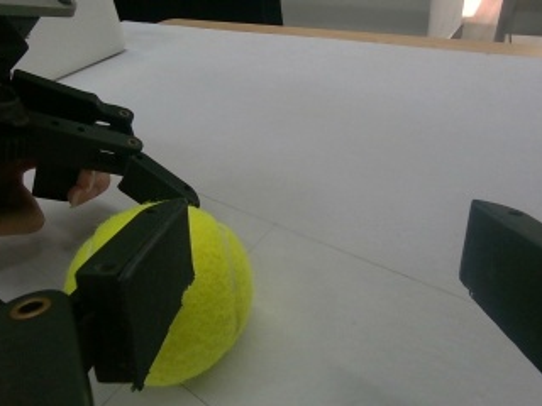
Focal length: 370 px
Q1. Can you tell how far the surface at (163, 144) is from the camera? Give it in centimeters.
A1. It's about 30.2 centimeters away.

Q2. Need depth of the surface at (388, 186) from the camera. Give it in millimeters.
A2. The depth is 222 millimeters.

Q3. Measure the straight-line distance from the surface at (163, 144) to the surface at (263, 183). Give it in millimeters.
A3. Looks like 107 millimeters.

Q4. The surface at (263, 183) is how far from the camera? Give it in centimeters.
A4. Maybe 24.2 centimeters.

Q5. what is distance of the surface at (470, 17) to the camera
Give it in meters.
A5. Looks like 1.332 meters.

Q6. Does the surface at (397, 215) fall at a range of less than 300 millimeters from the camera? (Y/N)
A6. Y

